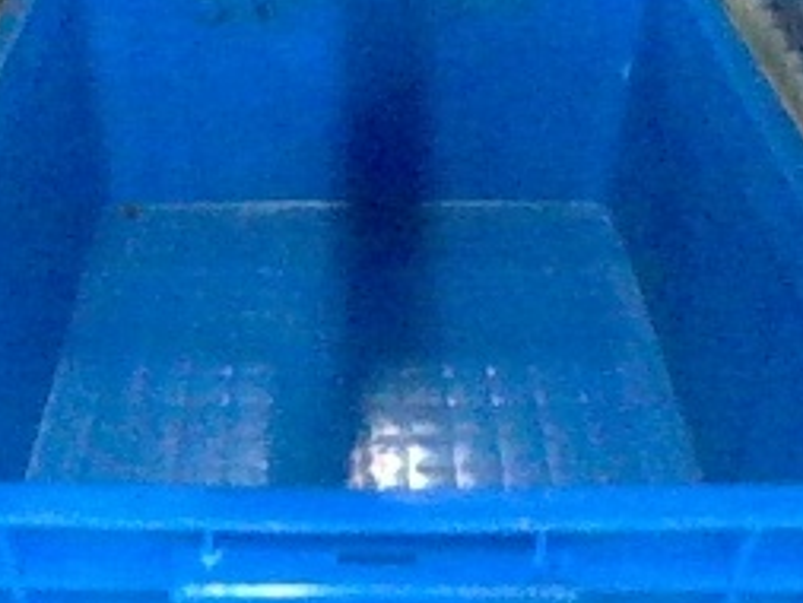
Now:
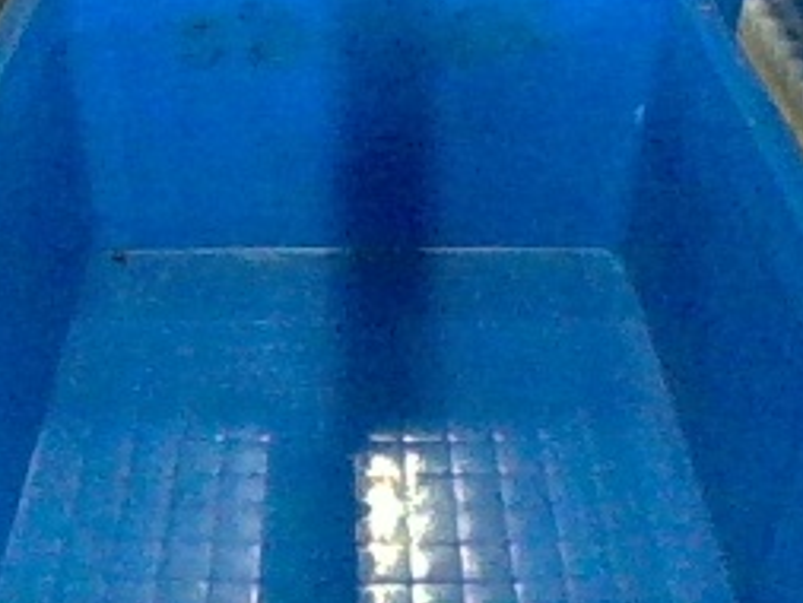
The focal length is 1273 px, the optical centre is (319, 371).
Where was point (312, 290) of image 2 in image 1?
[314, 240]
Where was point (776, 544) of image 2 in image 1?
[749, 452]
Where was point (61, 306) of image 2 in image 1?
[77, 251]
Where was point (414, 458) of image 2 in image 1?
[411, 391]
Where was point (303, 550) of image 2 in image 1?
[306, 467]
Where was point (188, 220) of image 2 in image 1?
[196, 175]
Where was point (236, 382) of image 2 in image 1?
[243, 323]
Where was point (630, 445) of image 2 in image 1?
[616, 378]
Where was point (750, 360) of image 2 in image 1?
[726, 285]
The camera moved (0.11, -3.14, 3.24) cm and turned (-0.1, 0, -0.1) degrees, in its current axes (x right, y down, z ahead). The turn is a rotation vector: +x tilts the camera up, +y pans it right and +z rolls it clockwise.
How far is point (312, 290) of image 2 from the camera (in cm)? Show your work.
In image 1: (314, 240)
Lens distortion: small
Without the rotation = (314, 240) rotated by (0.1, 0, 0.1) degrees = (314, 238)
Parallax in y = 238 - 290 = -52 px
Pixels from centre = 238 - 371 = -133 px
Depth = (focal length * move down - pixels from centre * move ahead) / parallax = (1273 * (-3.14) - (-133) * 3.24) / (-52) = (-3997.22 - (-430.92)) / (-52) = -3566.3 / (-52) = 68.6 cm
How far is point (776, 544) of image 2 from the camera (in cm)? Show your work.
In image 1: (749, 452)
Lens distortion: small
Without the rotation = (749, 452) rotated by (0.1, 0, 0.1) degrees = (749, 451)
Parallax in y = 451 - 544 = -93 px
Pixels from centre = 451 - 371 = 80 px
Depth = (focal length * move down - pixels from centre * move ahead) / parallax = (1273 * (-3.14) - 80 * 3.24) / (-93) = (-3997.22 - 259.2) / (-93) = -4256.42 / (-93) = 45.8 cm
